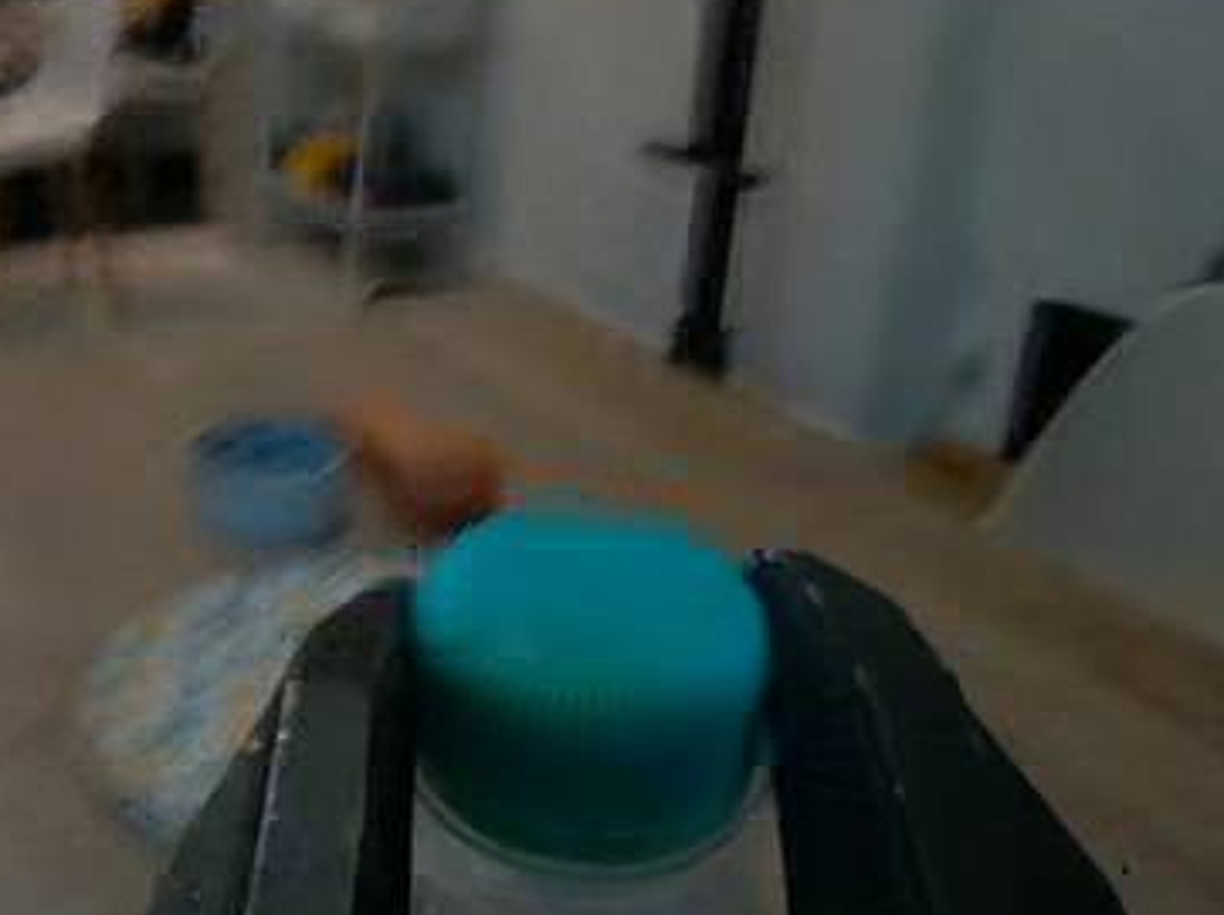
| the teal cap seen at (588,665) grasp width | 2.4 centimeters |
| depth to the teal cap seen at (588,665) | 9.5 centimeters |
